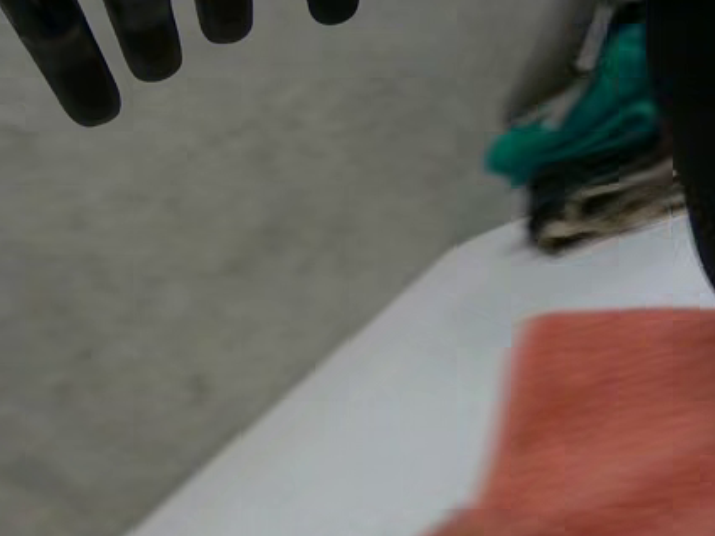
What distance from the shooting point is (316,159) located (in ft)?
2.89

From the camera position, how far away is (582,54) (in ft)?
1.61

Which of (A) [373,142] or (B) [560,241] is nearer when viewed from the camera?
(B) [560,241]

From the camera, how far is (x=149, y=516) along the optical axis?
64.9 centimetres

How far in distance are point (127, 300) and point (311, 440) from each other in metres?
0.28

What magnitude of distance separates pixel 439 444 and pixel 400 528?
0.233ft

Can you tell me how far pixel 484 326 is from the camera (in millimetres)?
543

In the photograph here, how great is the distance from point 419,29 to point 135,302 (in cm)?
64.0

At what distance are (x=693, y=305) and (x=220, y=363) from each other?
51.4 cm

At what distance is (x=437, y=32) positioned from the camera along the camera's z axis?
1.08 meters

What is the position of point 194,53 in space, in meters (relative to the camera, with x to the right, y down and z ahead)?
(-0.201, -0.266, 0.816)

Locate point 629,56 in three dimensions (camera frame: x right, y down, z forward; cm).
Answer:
(19.3, -15.0, 47.0)

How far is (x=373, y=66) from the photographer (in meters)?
0.98

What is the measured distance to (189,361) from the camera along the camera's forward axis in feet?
2.35

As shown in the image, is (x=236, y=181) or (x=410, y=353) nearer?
(x=410, y=353)

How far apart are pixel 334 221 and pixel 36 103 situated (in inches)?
14.73

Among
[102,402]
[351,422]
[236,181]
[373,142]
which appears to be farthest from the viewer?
[373,142]

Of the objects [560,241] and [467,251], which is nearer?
[560,241]

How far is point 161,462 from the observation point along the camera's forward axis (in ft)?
2.21

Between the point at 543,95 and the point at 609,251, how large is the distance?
5.88 inches

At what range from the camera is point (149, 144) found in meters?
0.76

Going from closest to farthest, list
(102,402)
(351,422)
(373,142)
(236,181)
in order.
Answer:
(351,422)
(102,402)
(236,181)
(373,142)

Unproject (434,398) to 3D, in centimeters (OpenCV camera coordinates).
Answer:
(5.3, 9.1, 46.1)
